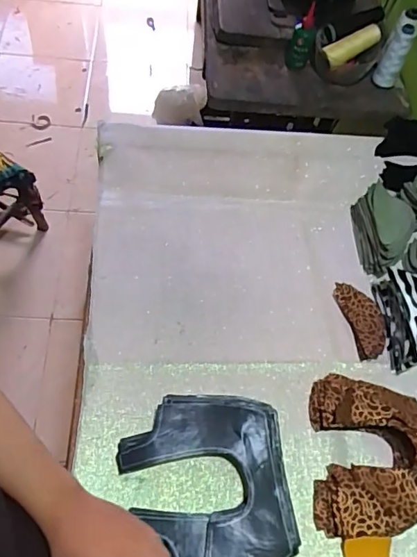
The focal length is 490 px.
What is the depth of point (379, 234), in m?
0.687
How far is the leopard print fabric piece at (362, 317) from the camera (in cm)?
66.8
